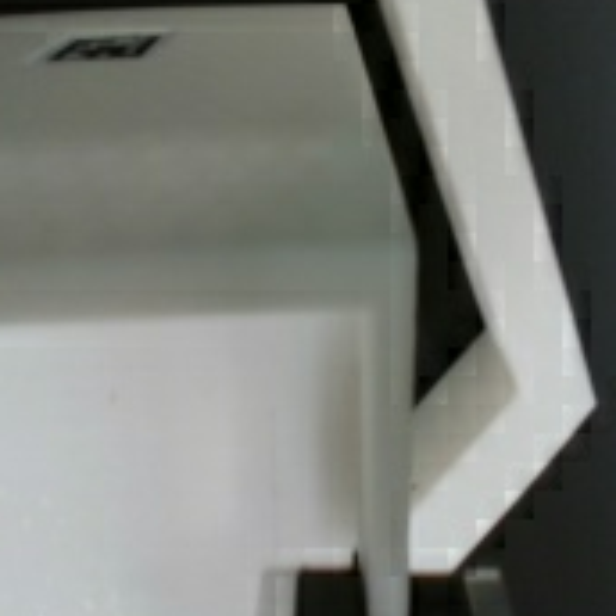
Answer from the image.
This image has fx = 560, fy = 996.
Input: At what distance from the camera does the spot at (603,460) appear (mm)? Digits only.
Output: 221
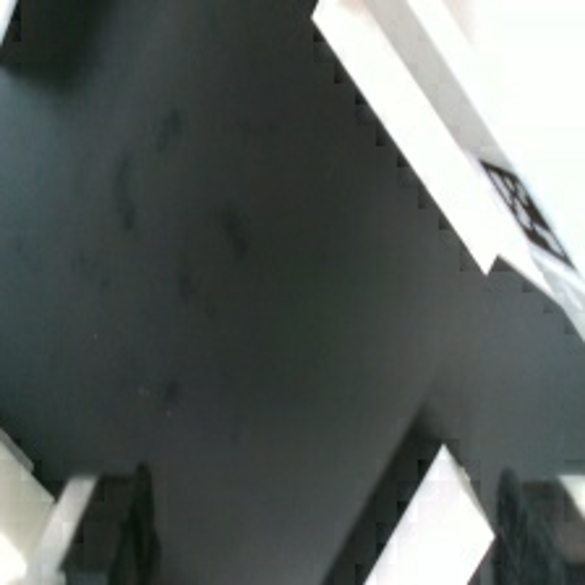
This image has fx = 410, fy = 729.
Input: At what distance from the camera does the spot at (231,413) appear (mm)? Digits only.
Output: 222
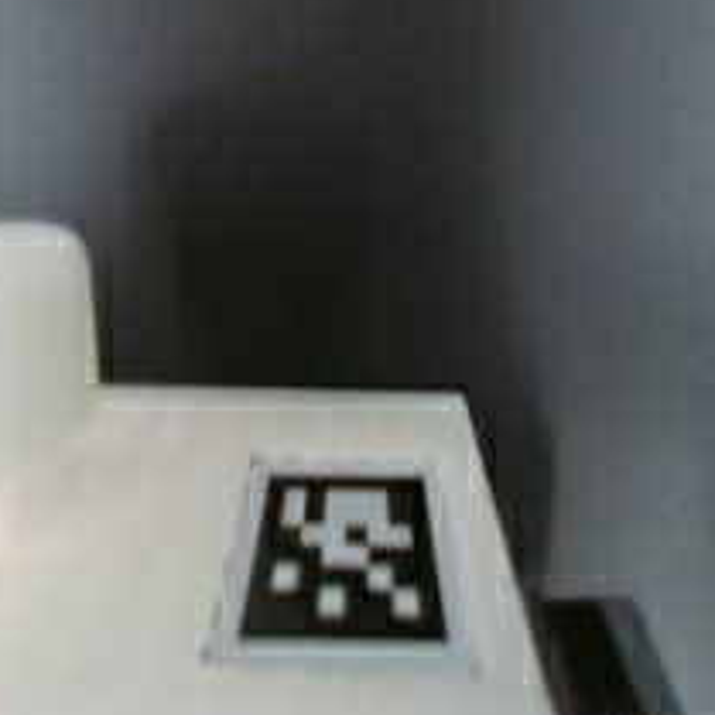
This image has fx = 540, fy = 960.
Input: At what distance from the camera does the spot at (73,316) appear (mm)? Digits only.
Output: 60
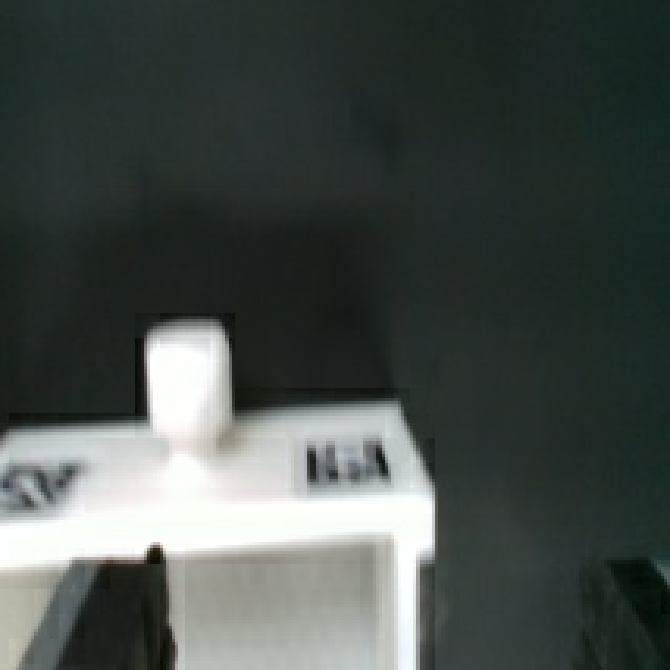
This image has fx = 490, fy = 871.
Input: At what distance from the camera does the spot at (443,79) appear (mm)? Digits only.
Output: 136
